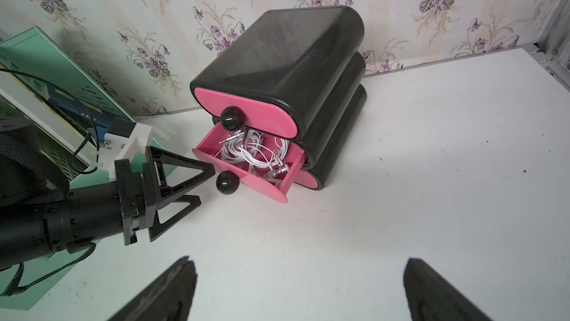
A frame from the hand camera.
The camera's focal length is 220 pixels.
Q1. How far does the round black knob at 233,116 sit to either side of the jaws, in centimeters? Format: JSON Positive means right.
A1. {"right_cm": -7.8}

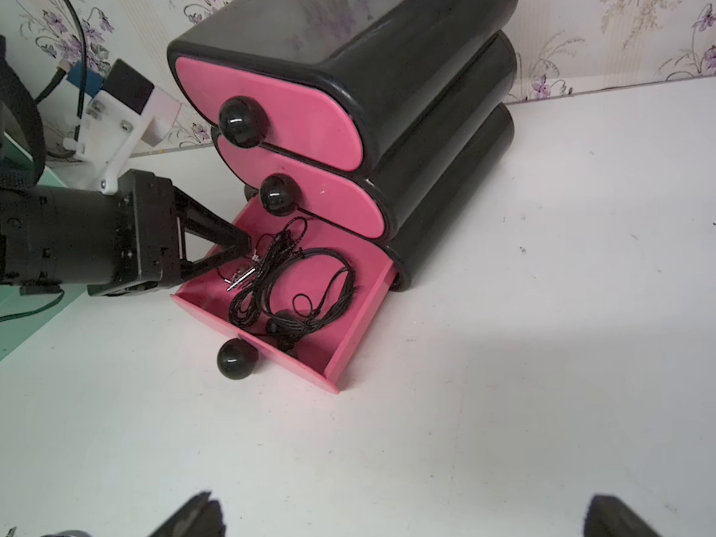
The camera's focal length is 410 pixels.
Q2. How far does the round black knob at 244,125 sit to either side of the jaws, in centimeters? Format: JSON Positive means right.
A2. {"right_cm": -9.7}

